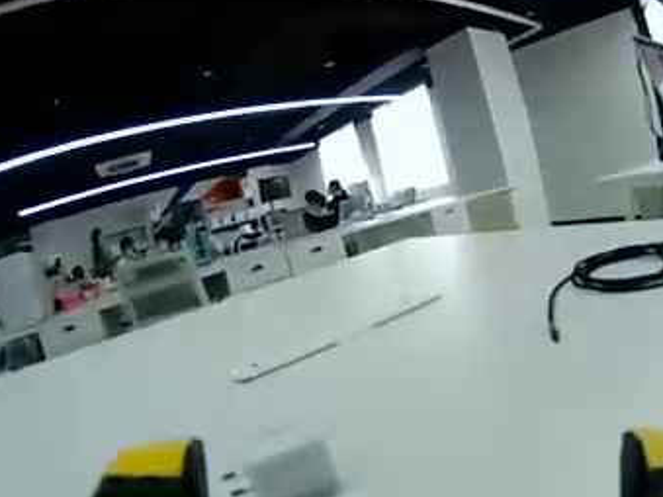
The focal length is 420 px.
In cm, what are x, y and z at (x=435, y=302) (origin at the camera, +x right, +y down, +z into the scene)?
(13.7, 7.2, 53.5)

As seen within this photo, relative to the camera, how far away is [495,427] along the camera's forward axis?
22.2 cm

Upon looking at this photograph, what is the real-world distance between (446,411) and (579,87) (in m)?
5.259

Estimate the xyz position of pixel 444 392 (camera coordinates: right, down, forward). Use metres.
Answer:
(0.083, 0.109, 0.290)

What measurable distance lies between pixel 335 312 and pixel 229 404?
280mm

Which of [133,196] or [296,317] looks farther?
[133,196]

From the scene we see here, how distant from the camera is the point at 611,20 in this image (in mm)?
3481

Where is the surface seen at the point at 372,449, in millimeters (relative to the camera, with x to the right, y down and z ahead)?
(22, 129, 242)

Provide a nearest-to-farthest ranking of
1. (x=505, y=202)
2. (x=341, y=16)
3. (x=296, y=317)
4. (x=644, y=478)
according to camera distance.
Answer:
(x=644, y=478) < (x=296, y=317) < (x=341, y=16) < (x=505, y=202)

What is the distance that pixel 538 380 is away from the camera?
25.8 cm

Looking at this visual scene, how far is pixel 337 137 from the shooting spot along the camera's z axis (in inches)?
242.30

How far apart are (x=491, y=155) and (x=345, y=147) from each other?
8.385 feet

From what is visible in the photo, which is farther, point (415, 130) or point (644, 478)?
point (415, 130)

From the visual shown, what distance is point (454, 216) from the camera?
3303 millimetres

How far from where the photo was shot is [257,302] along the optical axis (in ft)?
2.932

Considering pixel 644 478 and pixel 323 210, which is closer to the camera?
pixel 644 478

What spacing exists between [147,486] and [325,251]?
262.6cm

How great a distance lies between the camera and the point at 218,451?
0.935 feet

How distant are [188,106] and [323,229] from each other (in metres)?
2.548

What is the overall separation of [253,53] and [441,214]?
2530 millimetres

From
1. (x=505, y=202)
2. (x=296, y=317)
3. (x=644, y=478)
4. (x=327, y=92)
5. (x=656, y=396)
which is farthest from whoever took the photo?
(x=327, y=92)

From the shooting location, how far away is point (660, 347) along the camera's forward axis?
22.7 cm

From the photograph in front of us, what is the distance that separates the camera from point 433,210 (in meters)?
3.211
